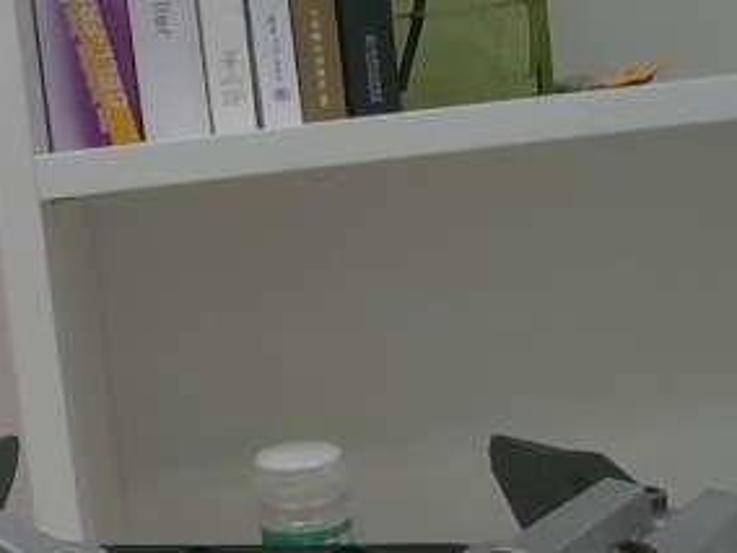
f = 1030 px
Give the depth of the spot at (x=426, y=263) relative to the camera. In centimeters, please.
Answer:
~67.4 cm
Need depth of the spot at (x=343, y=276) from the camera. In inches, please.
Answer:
~26.1 in
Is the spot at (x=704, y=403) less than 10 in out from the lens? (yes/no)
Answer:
no
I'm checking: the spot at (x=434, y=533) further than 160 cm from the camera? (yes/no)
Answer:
no
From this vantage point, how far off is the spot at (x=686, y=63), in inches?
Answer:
~27.2 in
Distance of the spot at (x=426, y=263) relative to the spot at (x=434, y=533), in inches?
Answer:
~7.0 in
